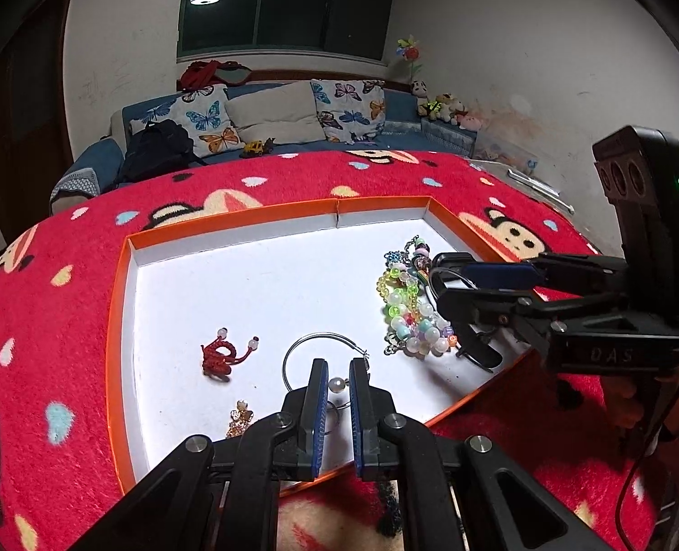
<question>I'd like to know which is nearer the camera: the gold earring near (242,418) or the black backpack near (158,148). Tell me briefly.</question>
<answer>Looks like the gold earring.</answer>
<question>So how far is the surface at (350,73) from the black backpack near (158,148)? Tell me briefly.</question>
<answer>Just about 2012 mm.</answer>
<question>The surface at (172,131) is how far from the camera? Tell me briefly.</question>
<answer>It's 1051 mm away.</answer>
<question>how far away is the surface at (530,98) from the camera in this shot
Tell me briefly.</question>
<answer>It's 1330 mm away.</answer>
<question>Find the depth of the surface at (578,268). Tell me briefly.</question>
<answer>Estimated at 132 mm.</answer>
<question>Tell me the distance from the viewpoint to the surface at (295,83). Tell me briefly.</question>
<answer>1431 mm from the camera.</answer>
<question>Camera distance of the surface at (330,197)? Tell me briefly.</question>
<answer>305 mm or so.</answer>
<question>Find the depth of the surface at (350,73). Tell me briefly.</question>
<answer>The surface at (350,73) sits about 2163 mm away.</answer>
